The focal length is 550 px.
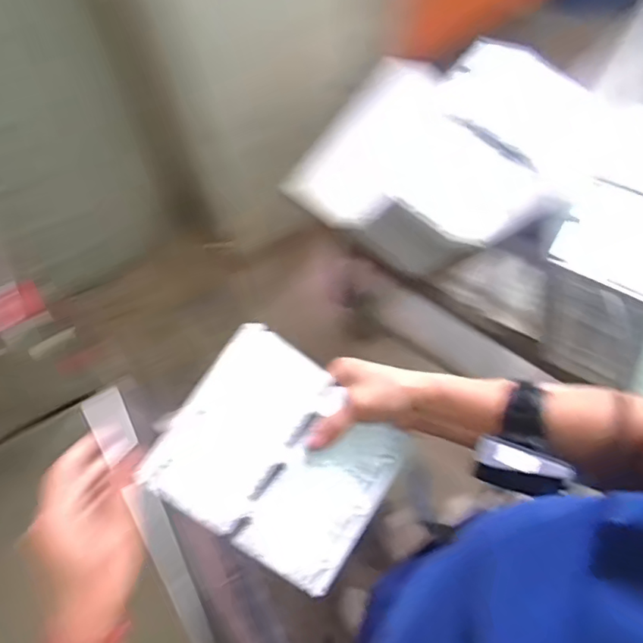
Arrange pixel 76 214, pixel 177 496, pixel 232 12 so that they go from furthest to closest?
1. pixel 76 214
2. pixel 232 12
3. pixel 177 496

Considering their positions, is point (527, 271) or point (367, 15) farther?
point (367, 15)

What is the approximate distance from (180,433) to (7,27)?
88.6 centimetres

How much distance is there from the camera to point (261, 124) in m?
1.075

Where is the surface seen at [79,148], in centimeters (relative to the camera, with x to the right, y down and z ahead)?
(-46.1, -33.1, 105.9)

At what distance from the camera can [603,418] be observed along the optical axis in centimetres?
43.4

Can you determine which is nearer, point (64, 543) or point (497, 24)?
point (64, 543)

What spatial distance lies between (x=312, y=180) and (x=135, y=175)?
1.192 feet

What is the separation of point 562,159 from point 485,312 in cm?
30.4

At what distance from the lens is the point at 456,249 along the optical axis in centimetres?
91.5

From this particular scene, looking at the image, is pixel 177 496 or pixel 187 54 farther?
pixel 187 54

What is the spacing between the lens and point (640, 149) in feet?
2.973

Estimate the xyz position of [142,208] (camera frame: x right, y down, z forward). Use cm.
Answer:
(-37.1, -23.3, 114.7)

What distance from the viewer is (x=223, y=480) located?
46.6cm

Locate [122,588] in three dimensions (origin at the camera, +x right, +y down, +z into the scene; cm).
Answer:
(-12.7, 17.1, 35.5)

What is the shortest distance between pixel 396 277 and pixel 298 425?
715mm

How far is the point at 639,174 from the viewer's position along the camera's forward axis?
0.919 m

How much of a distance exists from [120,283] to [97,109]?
33.8cm

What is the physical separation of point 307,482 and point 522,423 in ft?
0.613

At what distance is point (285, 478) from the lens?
0.476m

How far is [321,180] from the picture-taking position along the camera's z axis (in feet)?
3.567

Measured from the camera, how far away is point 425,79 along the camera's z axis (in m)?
1.050

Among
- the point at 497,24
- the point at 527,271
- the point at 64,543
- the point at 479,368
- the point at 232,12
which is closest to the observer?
the point at 64,543
